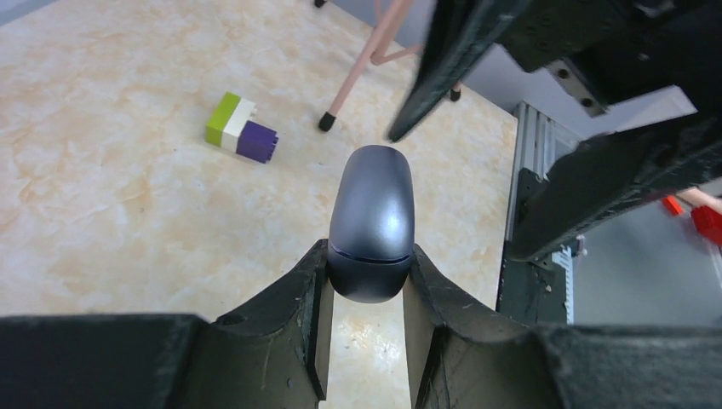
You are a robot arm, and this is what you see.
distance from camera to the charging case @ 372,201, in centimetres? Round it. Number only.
11
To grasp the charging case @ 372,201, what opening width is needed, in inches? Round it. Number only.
1
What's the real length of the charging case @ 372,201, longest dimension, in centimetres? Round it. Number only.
5
